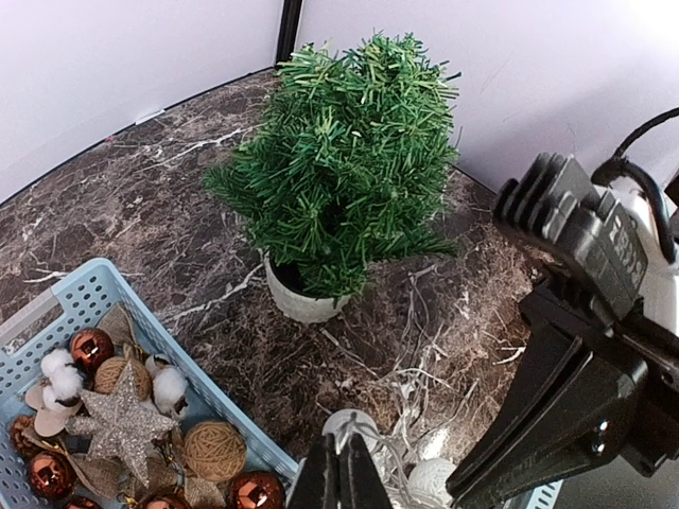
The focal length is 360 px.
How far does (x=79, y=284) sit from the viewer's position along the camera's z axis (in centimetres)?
28.4

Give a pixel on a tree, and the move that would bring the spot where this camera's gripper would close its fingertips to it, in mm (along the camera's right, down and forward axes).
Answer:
[340,170], offset (3, -101, 105)

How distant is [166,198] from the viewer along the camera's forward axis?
0.462 metres

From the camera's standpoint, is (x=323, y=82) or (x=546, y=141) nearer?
(x=323, y=82)

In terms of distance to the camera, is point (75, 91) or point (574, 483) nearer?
point (574, 483)

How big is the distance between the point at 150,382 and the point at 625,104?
754mm

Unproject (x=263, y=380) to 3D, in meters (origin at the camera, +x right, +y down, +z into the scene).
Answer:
(-0.067, 0.125, 0.347)

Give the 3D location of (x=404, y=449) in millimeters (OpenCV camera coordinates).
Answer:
(75, 195, 328)

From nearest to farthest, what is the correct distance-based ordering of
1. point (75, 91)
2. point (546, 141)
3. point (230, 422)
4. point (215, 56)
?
1. point (230, 422)
2. point (75, 91)
3. point (546, 141)
4. point (215, 56)

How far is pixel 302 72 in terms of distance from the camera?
0.675ft

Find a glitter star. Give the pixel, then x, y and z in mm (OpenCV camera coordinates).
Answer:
(120,424), at (-167, 134, 235)

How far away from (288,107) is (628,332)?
232 mm

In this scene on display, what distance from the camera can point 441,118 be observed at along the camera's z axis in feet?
0.787

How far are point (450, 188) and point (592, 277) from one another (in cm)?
55.8

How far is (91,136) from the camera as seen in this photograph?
1.685ft

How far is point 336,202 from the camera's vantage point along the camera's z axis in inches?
9.20

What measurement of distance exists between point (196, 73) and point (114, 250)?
0.425 m

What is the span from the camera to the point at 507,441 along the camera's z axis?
0.116m

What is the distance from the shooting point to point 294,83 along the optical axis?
20.4 cm
